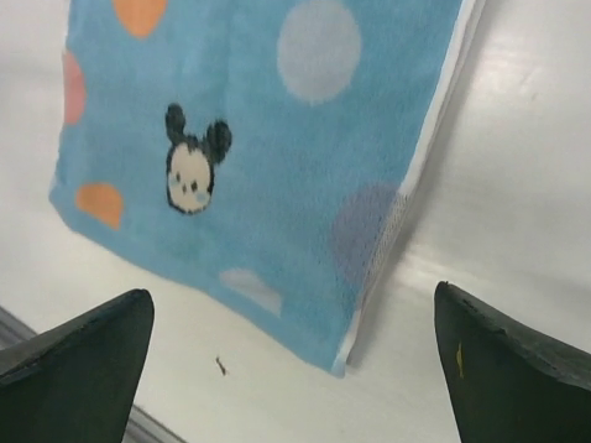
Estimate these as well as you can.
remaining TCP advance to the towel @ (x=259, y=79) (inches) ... 5.3
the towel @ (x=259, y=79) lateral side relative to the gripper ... left
